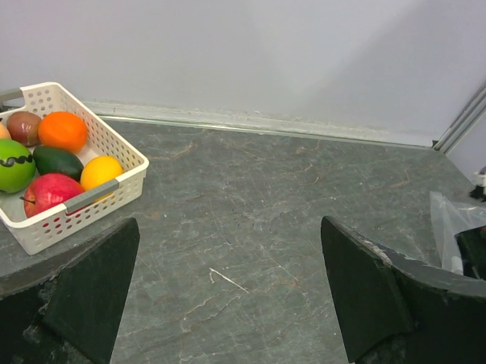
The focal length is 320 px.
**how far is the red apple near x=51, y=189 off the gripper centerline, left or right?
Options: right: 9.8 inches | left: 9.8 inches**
left: 9.8 inches

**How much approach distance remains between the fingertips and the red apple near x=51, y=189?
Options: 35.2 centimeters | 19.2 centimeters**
19.2 centimeters

